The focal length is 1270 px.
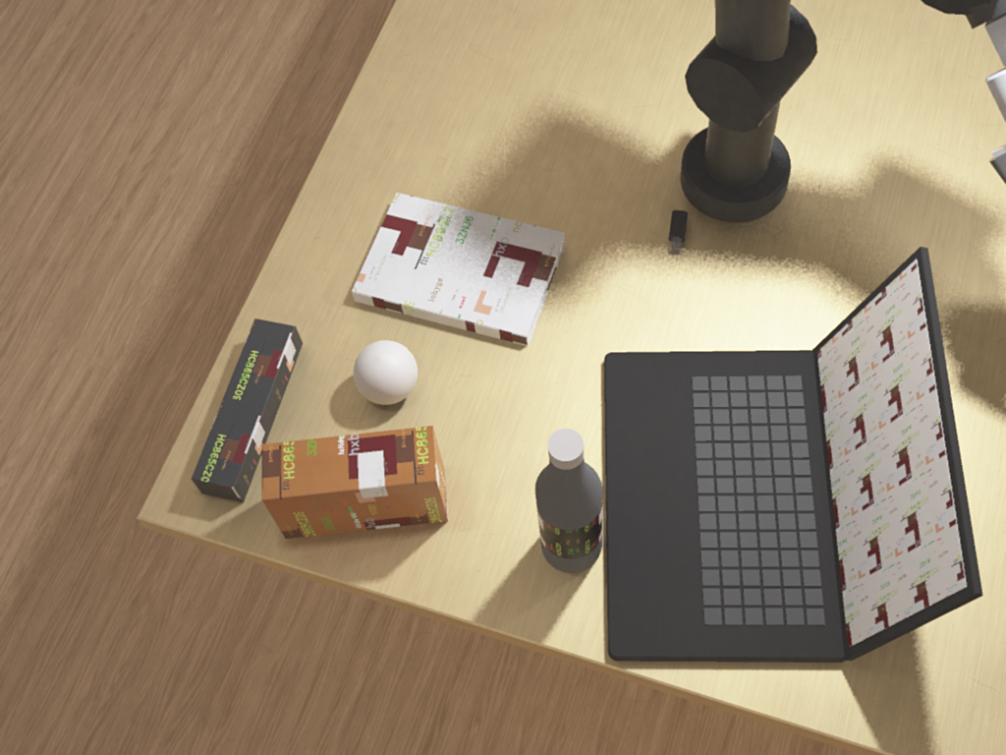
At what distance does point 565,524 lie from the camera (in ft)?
3.672

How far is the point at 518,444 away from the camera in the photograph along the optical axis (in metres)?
1.301

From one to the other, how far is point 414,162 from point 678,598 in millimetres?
604

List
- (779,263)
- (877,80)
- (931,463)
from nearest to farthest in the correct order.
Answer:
(931,463) < (779,263) < (877,80)

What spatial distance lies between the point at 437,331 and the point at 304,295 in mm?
159

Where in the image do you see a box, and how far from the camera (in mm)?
[248,411], 1297 mm

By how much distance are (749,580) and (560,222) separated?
46.3 centimetres

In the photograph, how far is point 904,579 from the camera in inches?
42.84

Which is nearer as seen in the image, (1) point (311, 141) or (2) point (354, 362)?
(2) point (354, 362)

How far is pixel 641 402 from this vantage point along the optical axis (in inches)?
51.19

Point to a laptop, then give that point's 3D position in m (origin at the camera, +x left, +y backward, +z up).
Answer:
[788, 492], at (-0.280, -1.242, -0.112)

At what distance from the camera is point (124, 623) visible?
2017mm

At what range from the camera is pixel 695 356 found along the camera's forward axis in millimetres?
1321

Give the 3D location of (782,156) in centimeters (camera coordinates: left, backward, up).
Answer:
(-31.1, -140.6, 24.5)

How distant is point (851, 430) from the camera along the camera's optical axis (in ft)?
3.981

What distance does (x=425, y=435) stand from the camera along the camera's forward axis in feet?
3.933

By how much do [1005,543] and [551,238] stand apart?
560 mm

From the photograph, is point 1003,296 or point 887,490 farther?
point 1003,296

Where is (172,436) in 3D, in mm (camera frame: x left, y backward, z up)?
(567, -2170, -102)
